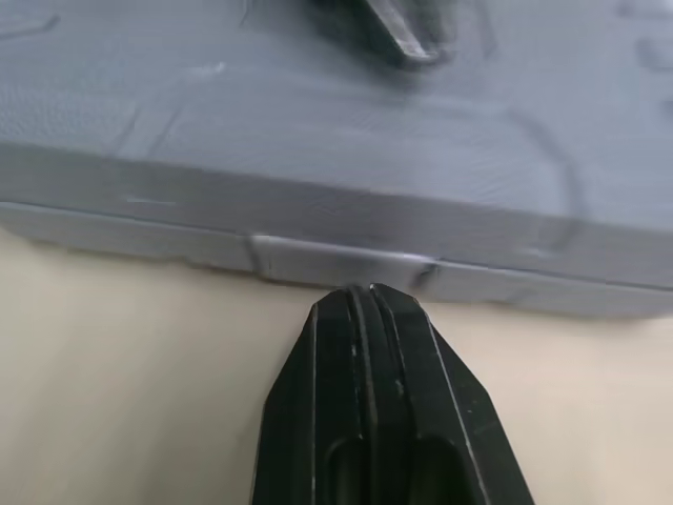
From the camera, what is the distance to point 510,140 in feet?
0.26

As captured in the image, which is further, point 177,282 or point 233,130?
point 177,282

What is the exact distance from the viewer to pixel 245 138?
0.08 meters

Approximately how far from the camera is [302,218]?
0.262 feet

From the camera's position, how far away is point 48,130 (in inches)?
2.91

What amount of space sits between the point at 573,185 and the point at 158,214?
8.0cm

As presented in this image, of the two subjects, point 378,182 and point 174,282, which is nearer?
point 378,182

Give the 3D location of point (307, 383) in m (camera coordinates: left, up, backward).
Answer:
(0.004, -0.018, -0.061)

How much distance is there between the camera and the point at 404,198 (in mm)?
73

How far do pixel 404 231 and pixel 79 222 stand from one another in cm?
6.9

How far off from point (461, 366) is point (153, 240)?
7.0 centimetres

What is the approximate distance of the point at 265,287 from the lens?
102mm

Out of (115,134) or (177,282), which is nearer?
(115,134)

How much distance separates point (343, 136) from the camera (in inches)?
3.11

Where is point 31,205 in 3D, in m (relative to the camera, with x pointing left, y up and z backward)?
(0.064, 0.011, -0.086)

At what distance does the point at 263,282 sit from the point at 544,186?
65 millimetres

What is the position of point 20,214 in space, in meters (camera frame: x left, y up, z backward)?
(0.067, 0.010, -0.088)

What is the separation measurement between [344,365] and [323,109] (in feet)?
0.16

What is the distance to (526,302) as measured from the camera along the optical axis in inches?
3.83

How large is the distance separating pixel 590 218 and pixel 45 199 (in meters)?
0.10

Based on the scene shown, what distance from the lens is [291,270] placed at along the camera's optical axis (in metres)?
0.09
